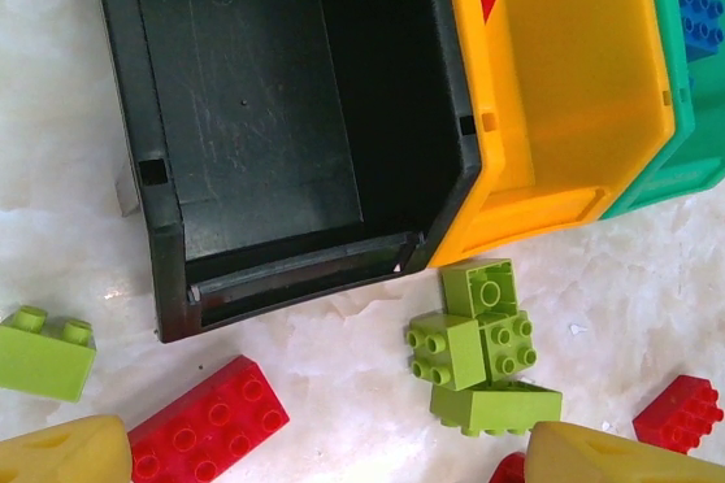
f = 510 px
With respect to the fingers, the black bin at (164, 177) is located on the left.
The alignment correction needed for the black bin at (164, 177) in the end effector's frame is 5cm to the left and 3cm up.
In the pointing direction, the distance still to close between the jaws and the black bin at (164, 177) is 7cm.
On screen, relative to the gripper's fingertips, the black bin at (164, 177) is higher.
